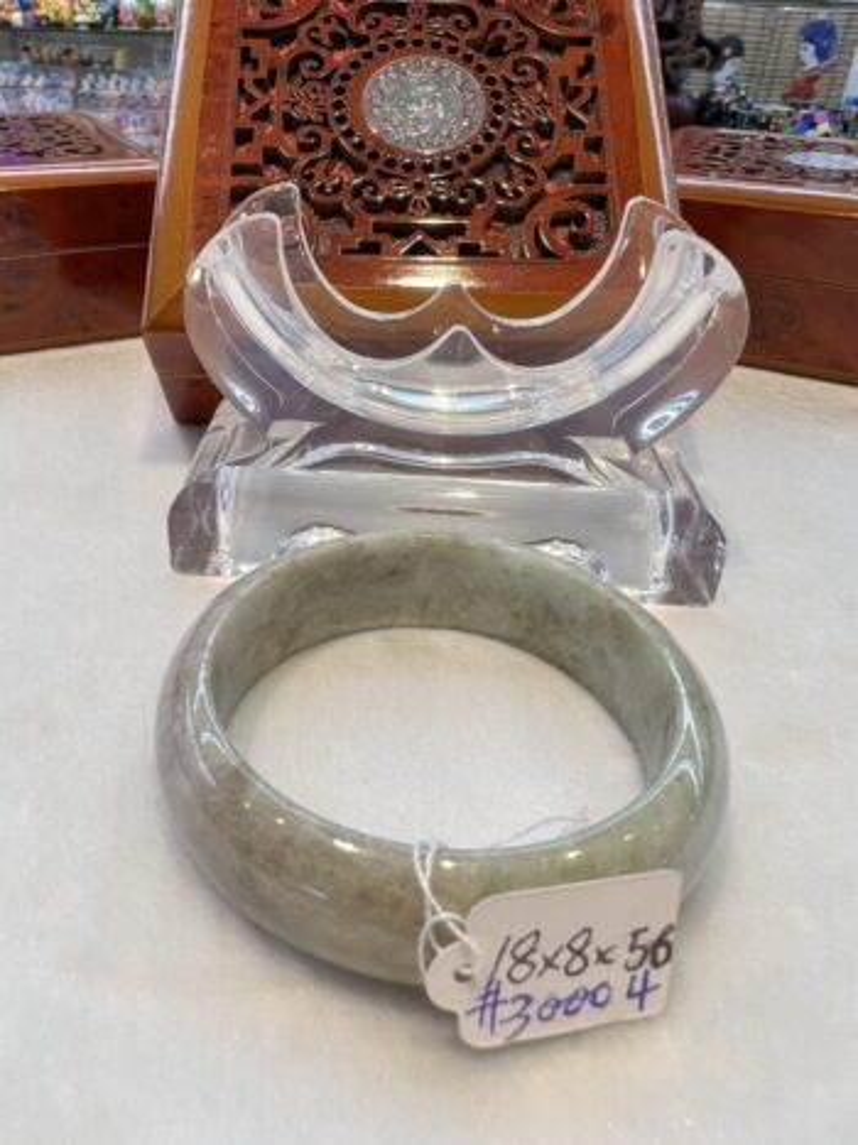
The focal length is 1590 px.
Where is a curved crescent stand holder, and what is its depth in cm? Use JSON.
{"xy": [459, 405], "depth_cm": 28.0}
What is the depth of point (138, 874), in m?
0.209
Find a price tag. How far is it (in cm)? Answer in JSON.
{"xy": [560, 959], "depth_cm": 18.4}
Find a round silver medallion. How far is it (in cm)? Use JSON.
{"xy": [422, 104], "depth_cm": 30.9}
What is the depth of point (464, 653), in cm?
24.9
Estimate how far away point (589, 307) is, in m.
0.281
